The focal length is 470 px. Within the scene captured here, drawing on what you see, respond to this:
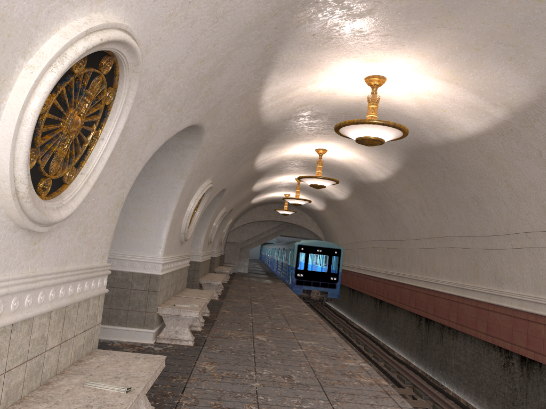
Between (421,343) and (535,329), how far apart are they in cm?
478

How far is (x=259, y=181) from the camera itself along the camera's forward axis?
1516 centimetres

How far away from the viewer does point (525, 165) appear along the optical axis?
6.56 meters

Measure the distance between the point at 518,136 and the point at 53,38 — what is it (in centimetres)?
594

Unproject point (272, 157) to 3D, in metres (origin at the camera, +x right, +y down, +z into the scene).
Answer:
(-0.02, -1.14, 11.58)

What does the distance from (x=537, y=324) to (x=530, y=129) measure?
2983mm

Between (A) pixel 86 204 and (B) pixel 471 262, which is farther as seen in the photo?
(B) pixel 471 262

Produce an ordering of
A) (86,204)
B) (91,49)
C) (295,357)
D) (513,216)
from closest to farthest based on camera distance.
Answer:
(91,49), (86,204), (295,357), (513,216)

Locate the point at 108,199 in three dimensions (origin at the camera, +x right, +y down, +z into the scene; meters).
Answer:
(-1.31, -0.04, 3.76)

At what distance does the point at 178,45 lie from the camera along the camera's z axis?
3.38 m

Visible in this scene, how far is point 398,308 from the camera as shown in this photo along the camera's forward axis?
13500 mm

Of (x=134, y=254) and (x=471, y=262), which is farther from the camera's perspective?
(x=471, y=262)

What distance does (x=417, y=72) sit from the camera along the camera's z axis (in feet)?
20.2

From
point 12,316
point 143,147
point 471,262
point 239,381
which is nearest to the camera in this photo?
point 12,316

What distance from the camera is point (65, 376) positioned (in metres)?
3.20

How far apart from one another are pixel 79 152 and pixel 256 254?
6076 centimetres

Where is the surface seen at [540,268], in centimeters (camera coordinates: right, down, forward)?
(395, 95, 698)

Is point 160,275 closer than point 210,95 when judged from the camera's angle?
No

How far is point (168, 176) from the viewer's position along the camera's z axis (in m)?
6.63

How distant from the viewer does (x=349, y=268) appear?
65.1ft

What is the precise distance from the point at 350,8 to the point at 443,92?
251 centimetres

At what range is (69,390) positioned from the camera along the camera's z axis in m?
2.94

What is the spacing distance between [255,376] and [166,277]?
2435 millimetres
